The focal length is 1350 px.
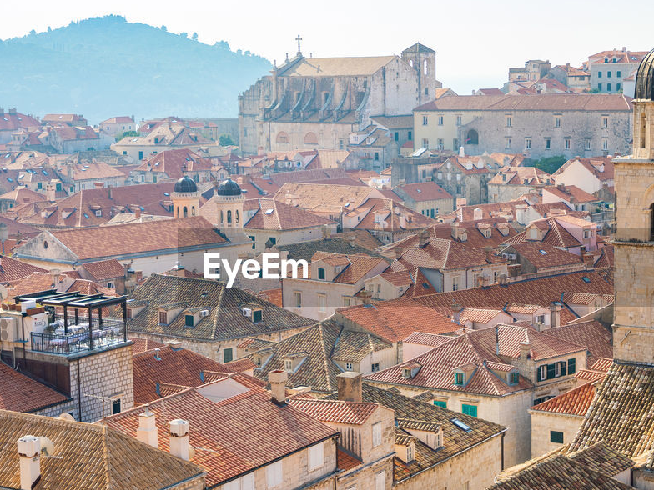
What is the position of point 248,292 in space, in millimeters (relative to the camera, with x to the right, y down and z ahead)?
(-3948, 2363, 67880)

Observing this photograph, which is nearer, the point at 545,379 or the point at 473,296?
the point at 545,379

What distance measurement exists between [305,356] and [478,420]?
12.0 m

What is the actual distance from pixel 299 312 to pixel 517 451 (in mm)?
25266

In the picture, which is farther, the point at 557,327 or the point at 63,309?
the point at 557,327

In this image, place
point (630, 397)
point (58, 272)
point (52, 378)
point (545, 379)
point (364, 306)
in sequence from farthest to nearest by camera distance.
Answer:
1. point (58, 272)
2. point (364, 306)
3. point (545, 379)
4. point (52, 378)
5. point (630, 397)

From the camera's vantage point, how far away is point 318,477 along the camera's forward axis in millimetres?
34786

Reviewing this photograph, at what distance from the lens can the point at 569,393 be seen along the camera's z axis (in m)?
43.6

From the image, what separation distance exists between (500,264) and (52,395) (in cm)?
3995

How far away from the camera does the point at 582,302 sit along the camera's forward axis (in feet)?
210

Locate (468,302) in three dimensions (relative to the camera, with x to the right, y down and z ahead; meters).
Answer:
(6.59, 2.66, 63.07)

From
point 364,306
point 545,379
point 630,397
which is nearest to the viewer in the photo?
point 630,397

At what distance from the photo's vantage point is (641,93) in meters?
35.5

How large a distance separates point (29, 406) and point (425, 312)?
2546cm

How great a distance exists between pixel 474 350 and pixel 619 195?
1496 centimetres

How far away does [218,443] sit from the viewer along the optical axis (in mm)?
33136

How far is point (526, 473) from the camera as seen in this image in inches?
1149

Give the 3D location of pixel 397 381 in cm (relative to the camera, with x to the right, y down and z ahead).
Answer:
(260, 502, 4981)

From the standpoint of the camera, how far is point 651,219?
3551 centimetres

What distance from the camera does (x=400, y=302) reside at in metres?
61.6

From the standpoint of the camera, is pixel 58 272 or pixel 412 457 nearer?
pixel 412 457

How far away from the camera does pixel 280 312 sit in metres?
64.5

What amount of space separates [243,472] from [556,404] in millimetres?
14467
